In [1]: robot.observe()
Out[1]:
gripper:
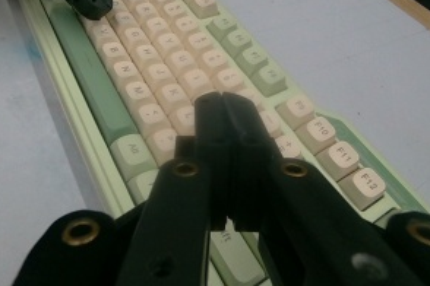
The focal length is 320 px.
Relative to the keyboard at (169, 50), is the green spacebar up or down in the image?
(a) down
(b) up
a
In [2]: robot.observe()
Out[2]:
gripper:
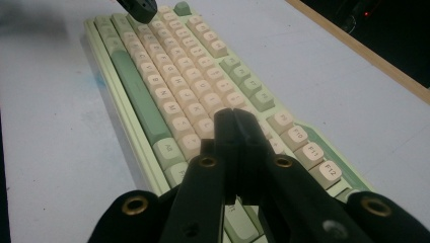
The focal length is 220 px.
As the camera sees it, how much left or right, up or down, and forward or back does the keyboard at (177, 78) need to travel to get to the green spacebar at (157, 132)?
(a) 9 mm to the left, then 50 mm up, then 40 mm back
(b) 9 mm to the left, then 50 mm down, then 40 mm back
b
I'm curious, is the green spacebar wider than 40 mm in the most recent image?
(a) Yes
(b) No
b
